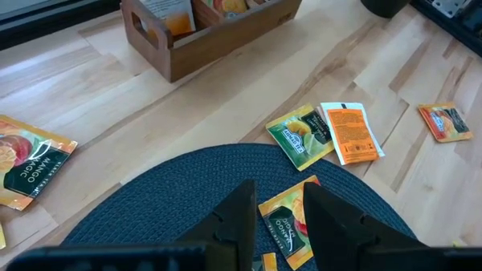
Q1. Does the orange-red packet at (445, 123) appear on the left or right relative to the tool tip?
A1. right

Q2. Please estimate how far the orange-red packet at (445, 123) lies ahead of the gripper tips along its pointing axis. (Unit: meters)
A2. around 0.283 m

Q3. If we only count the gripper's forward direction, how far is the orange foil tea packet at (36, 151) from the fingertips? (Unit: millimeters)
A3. around 109 mm

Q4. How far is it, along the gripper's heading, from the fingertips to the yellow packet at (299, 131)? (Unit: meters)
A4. around 0.194 m

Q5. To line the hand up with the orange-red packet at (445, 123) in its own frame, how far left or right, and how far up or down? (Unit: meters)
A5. right 0.270 m; down 0.044 m

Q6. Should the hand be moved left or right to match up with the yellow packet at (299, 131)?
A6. right

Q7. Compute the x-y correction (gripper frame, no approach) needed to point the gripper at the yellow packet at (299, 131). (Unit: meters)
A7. right 0.035 m; down 0.031 m

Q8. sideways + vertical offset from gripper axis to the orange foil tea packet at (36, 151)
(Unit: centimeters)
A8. left 20.2 cm; down 2.4 cm

